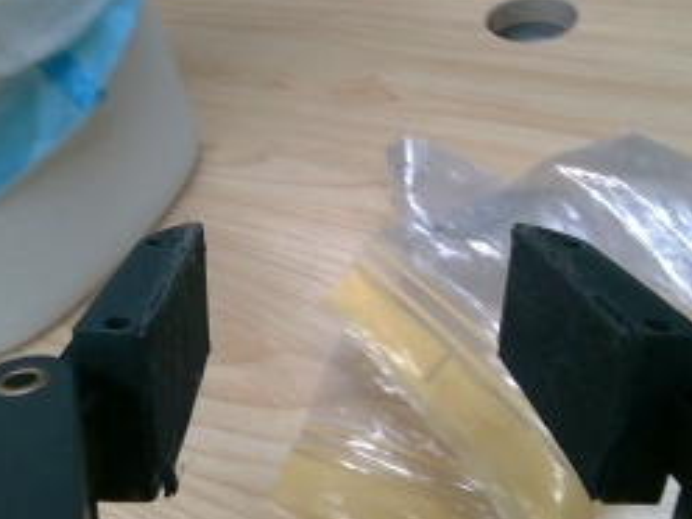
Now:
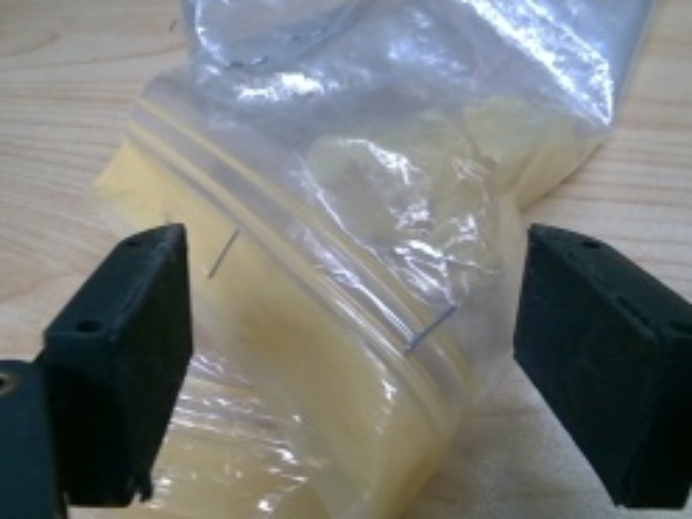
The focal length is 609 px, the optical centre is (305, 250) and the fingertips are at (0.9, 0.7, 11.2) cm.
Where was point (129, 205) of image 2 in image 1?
[357, 318]
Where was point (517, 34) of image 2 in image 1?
[639, 231]
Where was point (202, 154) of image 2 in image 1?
[418, 293]
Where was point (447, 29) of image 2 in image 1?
[588, 220]
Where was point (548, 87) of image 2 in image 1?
[660, 276]
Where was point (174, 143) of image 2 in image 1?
[394, 279]
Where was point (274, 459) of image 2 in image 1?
[469, 509]
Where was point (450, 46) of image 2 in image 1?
[590, 233]
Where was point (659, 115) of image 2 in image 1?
out of view
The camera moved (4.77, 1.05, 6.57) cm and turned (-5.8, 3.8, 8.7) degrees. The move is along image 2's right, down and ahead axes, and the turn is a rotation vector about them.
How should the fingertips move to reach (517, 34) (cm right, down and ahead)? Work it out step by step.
Same point in image 1: (639, 231)
Lens distortion: small
Corrected for the turn = (639, 231) rotated by (5.8, -3.8, -8.7) degrees = (581, 124)
Parallax in y = 124 − 34 = 90 px
Pixels from centre = 124 − 250 = -126 px
Depth = (focal length × move down − pixels from centre × move ahead) ÷ parallax = (609 × 1.05 − (-126) × 6.57) ÷ 90 = (639.45 − (-827.82)) ÷ 90 = 1467.27 ÷ 90 = 16.3 cm
Right of the camera = (x − centre x) × depth ÷ focal length = (517 − 305) × 16.3 ÷ 609 = 5.7 cm
Down from the camera = (y − centre y) × depth ÷ focal length = (34 − 250) × 16.3 ÷ 609 = -5.8 cm
From the fingertips = (right, down, depth) − fingertips = (5.7, -5.8, 16.3) − (0.9, 0.7, 11.2) = (4.8, -6.5, 5.1) cm
Would the fingertips close on that exact spot? no
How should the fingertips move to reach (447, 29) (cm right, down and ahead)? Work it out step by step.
Same point in image 1: (588, 220)
Lens distortion: small
Corrected for the turn = (588, 220) rotated by (5.8, -3.8, -8.7) degrees = (532, 121)
Parallax in y = 121 − 29 = 92 px
Pixels from centre = 121 − 250 = -129 px
Depth = (focal length × move down − pixels from centre × move ahead) ÷ parallax = (609 × 1.05 − (-129) × 6.57) ÷ 92 = (639.45 − (-847.53)) ÷ 92 = 1486.98 ÷ 92 = 16.2 cm
Right of the camera = (x − centre x) × depth ÷ focal length = (447 − 305) × 16.2 ÷ 609 = 3.8 cm
Down from the camera = (y − centre y) × depth ÷ focal length = (29 − 250) × 16.2 ÷ 609 = -5.9 cm
From the fingertips = (right, down, depth) − fingertips = (3.8, -5.9, 16.2) − (0.9, 0.7, 11.2) = (2.9, -6.6, 5.0) cm
Would the fingertips close on that exact spot? no
